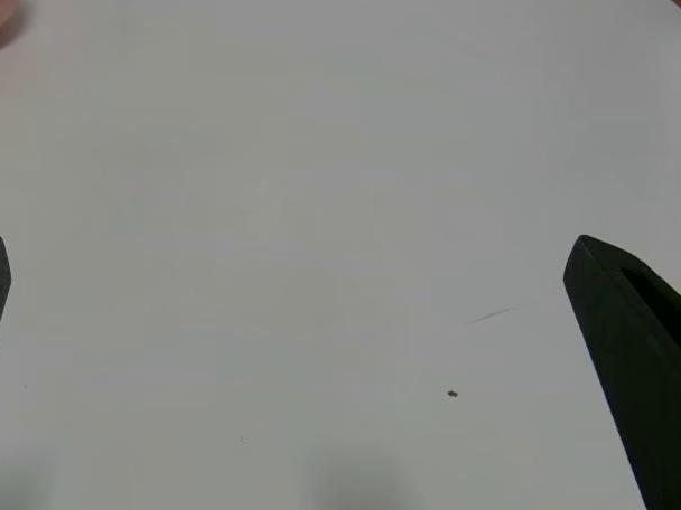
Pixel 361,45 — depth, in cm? It's roughly 46.9 cm from the lens.
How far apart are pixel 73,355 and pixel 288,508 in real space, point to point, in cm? Approximately 9.7 cm.
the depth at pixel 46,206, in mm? Its depth is about 316 mm.
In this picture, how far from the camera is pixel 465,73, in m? 0.446 m.
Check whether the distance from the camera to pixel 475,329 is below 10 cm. nope
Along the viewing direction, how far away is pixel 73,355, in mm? Maybe 248 mm.
